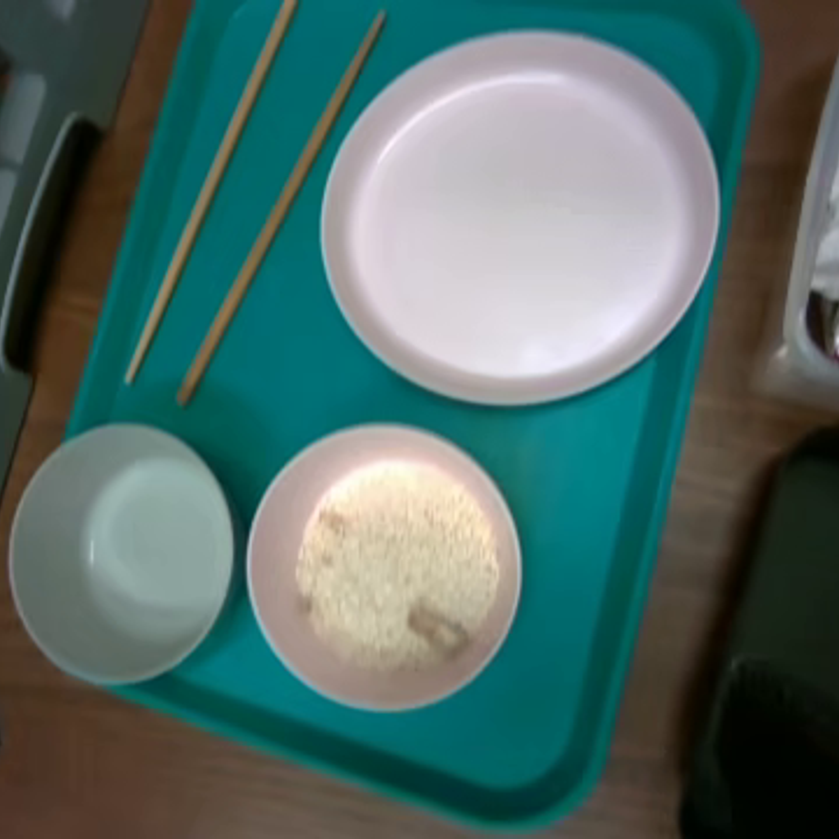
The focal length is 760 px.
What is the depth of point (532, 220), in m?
0.373
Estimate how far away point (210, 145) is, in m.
0.431
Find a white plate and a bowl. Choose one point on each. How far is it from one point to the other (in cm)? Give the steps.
White plate: at (523, 201), depth ≈ 37.5 cm
Bowl: at (122, 527), depth ≈ 40.4 cm
Difference across the image ≈ 26.6 cm
Depth difference = 40.4 - 37.5 = 2.9 cm
Total distance = sqrt(difference across the image^2 + depth difference^2) = sqrt(26.6^2 + 2.9^2) = 26.8 cm
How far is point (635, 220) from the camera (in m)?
0.359
